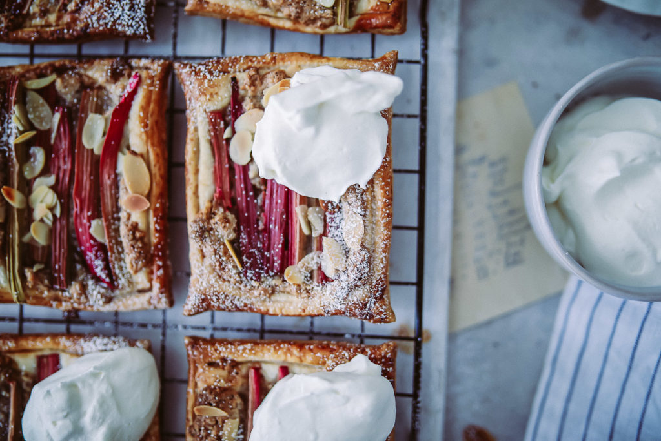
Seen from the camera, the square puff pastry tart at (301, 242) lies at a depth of 281 mm.
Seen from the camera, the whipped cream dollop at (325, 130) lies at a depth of 254 mm.
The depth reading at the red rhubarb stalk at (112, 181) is 285 mm.
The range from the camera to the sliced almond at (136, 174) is 283 mm.
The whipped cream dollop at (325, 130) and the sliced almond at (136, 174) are 93 mm apart.
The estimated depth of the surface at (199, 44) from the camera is 306 mm.
